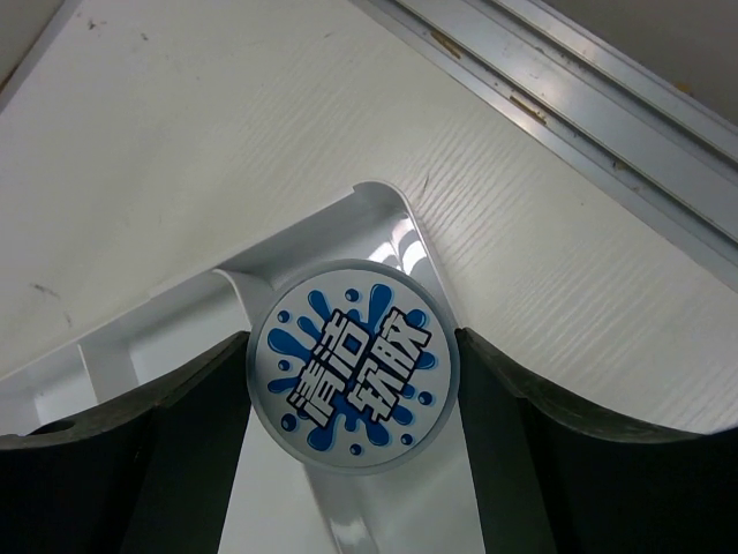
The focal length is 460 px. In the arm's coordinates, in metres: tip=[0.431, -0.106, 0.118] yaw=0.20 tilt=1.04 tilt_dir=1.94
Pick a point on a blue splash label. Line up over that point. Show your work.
Blue splash label: at (349, 375)
Where the gripper would land: (355, 339)
Gap right in the picture ≈ 0.006 m
Gap up in the picture ≈ -0.010 m
Picture right, in the arm's axes = (cos(yaw), sin(yaw)) = (cos(0.20), sin(0.20)) = (0.980, 0.199)
Picture up, in the arm's axes = (-sin(yaw), cos(yaw)) = (-0.199, 0.980)
Move = gap right × picture right + gap up × picture up = 0.006 × (0.980, 0.199) + (-0.010) × (-0.199, 0.980) = (0.008, -0.009) m
New position = tip + move = (0.431, -0.106) + (0.008, -0.009) = (0.439, -0.115) m
Distance to move = √(0.008² + (-0.009)²) = 0.012 m
Lined up to begin with (within 0.02 m)? 0.012 < 0.02, so yes
